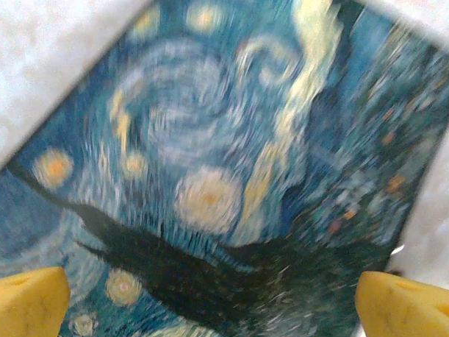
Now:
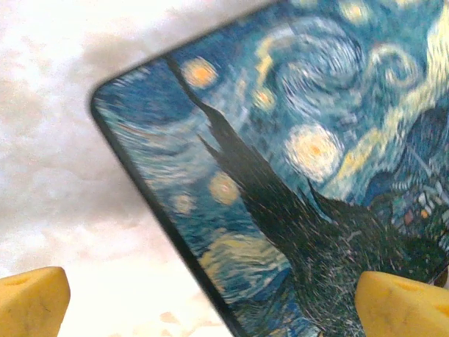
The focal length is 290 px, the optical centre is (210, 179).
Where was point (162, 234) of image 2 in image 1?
hidden
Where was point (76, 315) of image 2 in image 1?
out of view
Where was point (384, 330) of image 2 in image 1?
on the gripper
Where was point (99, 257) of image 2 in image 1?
out of view
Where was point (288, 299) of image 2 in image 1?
out of view
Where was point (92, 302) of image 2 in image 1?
out of view
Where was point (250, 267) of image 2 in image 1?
out of view
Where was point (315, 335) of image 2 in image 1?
out of view
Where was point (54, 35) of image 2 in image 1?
out of view
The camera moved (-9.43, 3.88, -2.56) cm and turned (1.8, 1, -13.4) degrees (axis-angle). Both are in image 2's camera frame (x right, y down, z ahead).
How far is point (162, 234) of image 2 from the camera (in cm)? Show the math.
Same point in image 1: hidden, so can't triangulate
Depth: about 21.4 cm
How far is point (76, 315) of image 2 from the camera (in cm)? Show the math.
Same point in image 1: out of view, so can't triangulate
Depth: about 19.3 cm
